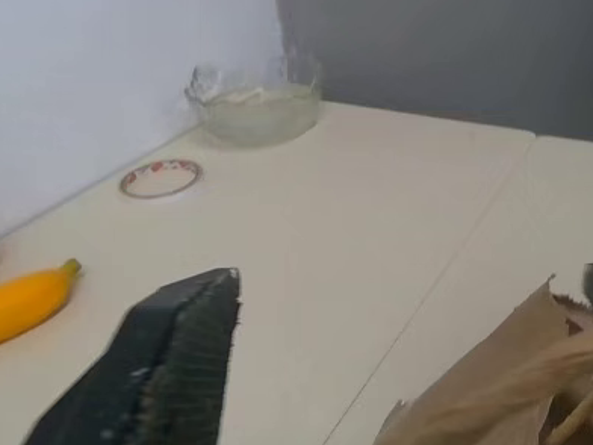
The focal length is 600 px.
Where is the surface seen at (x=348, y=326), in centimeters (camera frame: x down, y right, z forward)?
(7.4, 3.7, 41.8)

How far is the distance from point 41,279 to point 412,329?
0.287m

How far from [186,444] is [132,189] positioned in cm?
59.8

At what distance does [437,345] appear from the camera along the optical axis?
1.270 ft

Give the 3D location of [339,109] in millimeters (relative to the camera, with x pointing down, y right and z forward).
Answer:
(-139, 55, 747)

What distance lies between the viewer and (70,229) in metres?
0.606

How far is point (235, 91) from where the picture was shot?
78.2 cm

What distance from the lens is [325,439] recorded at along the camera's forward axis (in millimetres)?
345

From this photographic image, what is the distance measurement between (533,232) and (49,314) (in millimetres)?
387

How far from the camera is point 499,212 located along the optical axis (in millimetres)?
500

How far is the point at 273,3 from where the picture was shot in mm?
812

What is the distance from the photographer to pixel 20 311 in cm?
46.7

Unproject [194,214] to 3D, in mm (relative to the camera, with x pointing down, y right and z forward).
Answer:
(-7, -97, 592)

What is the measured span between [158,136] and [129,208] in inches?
5.34

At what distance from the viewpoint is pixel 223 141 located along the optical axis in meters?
0.719

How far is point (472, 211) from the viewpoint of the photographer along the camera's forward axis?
0.509 meters
